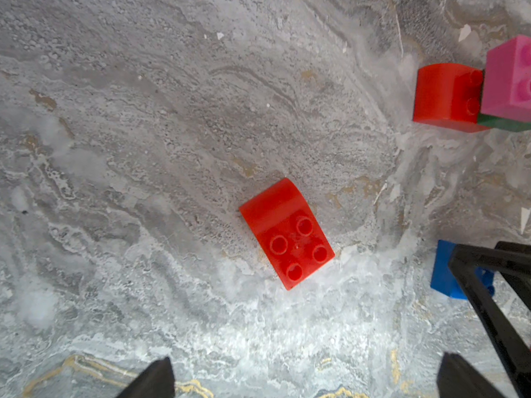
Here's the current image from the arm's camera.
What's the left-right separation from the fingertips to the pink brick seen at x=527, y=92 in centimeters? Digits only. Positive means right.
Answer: 10.2
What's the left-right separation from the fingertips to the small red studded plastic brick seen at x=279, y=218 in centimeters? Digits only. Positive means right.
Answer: -1.4
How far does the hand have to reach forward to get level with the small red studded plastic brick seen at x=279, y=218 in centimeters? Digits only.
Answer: 7.1
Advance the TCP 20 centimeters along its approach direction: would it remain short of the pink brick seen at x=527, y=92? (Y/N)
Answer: N
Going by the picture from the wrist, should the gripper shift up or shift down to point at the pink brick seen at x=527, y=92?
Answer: up
